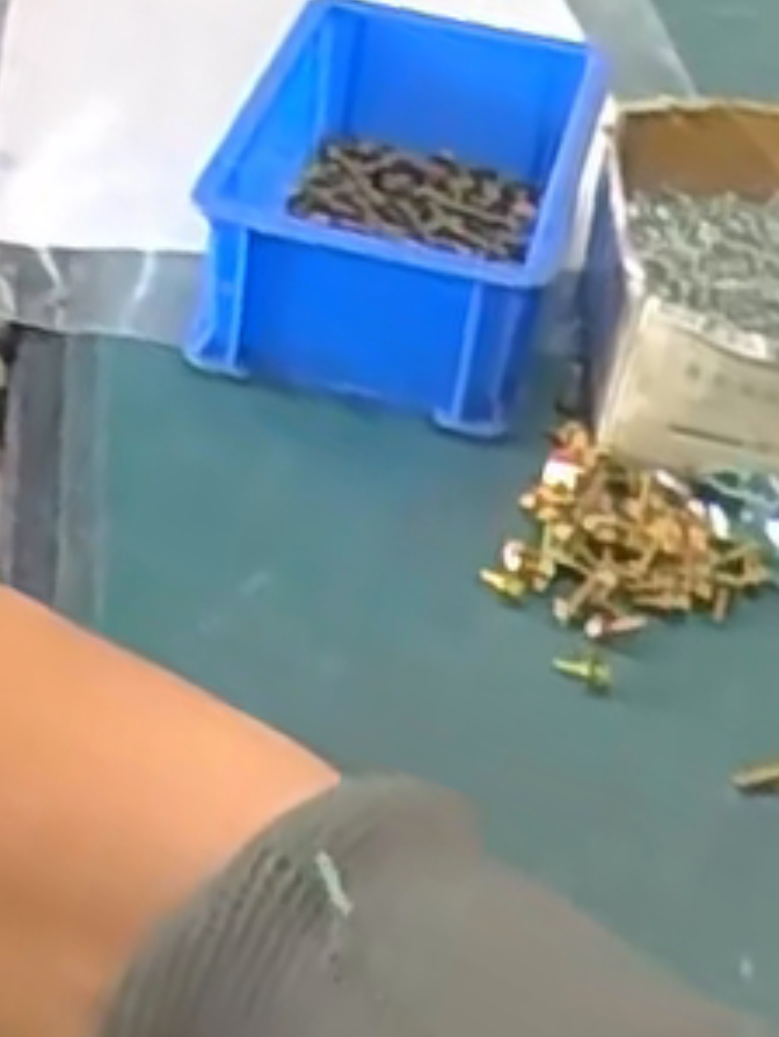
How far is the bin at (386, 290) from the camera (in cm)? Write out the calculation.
Opposite edges: (431, 17), (339, 395)
Physical span ≈ 11.3 cm
Apparent span = √((431 - 339)² + (395 - 17)²) = 389 px
Focal length ≈ 2040 px
Depth = focal length × physical span / apparent span = 2040 × 11.3 / 389 = 59.3 cm
